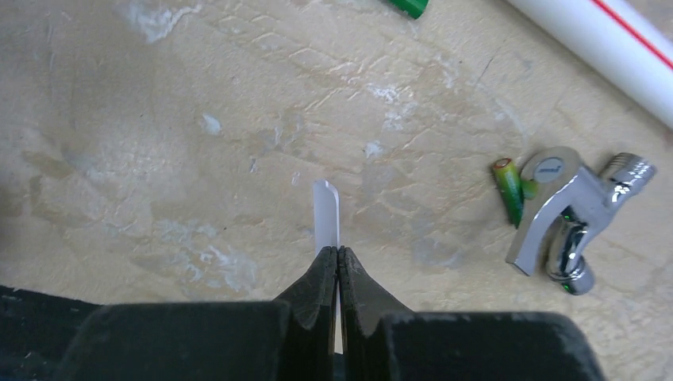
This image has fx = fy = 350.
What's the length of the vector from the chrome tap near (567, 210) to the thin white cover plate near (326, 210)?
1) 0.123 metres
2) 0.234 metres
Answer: 1
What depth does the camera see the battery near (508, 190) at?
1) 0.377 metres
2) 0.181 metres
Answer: 2
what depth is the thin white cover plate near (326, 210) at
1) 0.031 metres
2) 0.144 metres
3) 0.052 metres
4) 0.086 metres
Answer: 2
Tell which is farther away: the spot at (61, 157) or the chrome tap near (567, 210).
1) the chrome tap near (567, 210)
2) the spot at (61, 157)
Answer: 1
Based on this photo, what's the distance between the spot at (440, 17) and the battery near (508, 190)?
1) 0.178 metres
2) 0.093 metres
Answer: 2
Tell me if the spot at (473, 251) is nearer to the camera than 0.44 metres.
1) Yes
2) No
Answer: 1
